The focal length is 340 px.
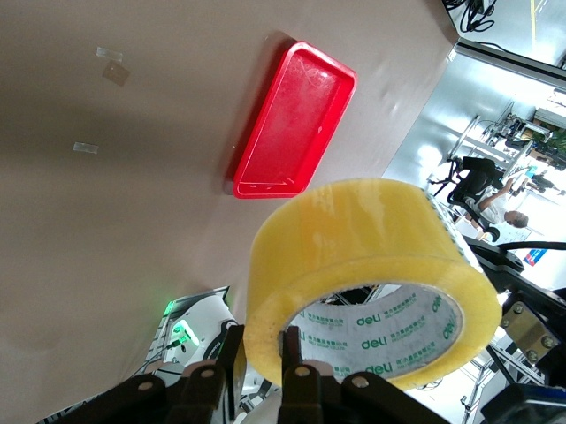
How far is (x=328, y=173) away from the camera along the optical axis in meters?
1.054

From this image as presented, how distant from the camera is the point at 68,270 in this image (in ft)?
1.897

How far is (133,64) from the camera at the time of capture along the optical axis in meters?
0.468

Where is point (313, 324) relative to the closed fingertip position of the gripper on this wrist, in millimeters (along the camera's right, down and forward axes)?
(26, -2, 24)

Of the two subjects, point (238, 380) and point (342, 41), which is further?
point (342, 41)

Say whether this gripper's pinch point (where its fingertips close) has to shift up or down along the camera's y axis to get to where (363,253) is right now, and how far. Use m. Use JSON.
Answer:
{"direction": "up", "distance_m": 0.050}

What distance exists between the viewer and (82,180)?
50.9cm

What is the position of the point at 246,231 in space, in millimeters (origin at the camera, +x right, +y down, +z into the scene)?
(-104, 43, 908)

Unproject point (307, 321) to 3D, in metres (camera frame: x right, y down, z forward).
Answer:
(0.012, 0.058, 0.187)

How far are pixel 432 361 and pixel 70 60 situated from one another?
492 millimetres

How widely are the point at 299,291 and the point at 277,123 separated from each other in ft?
2.192

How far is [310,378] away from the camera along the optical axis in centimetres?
11.3

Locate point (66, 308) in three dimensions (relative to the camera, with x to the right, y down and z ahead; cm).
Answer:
(-40.1, 17.0, 62.1)

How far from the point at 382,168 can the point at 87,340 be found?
112.2 centimetres

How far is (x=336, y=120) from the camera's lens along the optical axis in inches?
33.84

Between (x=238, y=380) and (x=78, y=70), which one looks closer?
(x=238, y=380)

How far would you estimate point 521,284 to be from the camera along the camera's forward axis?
12.04 inches

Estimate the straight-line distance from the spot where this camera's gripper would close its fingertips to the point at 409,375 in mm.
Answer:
72

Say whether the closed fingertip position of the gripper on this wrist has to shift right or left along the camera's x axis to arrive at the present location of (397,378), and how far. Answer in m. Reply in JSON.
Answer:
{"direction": "right", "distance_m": 0.065}

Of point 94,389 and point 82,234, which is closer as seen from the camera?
point 82,234

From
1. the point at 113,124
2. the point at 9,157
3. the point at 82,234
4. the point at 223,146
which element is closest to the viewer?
the point at 9,157

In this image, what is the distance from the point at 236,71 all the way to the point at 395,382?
56.3cm

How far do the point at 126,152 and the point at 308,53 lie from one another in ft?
1.287

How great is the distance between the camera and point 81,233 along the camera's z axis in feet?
1.832

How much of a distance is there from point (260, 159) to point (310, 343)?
635 mm

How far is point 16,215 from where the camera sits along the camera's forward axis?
1.540 ft

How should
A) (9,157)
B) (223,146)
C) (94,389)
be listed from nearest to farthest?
(9,157) < (223,146) < (94,389)
